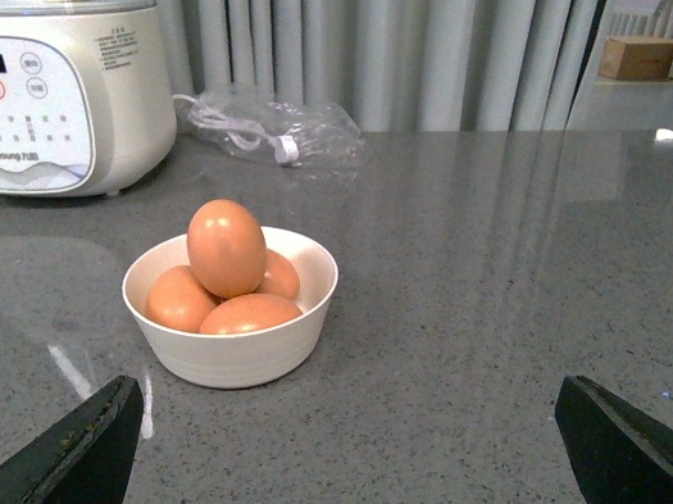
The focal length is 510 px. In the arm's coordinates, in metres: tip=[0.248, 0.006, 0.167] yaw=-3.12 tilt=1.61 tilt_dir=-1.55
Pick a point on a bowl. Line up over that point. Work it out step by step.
Bowl: pixel (241, 359)
Going straight down, the gripper lands: below the picture
Error right in the picture ≈ -0.039 m
Error up in the picture ≈ 0.126 m
Picture right, in the arm's axes = (cos(yaw), sin(yaw)) = (cos(-3.12), sin(-3.12)) = (-1.000, -0.022)
Picture up, in the arm's axes = (-sin(yaw), cos(yaw)) = (0.022, -1.000)
Move = error right * picture right + error up * picture up = -0.039 * (-1.000, -0.022) + 0.126 * (0.022, -1.000) = (0.042, -0.125) m
New position = tip + move = (0.248, 0.006) + (0.042, -0.125) = (0.290, -0.119) m
Length of the move = sqrt(0.042^2 + (-0.125)^2) = 0.132 m
Already lined up (within 0.02 m)? 0.132 >= 0.02, so no
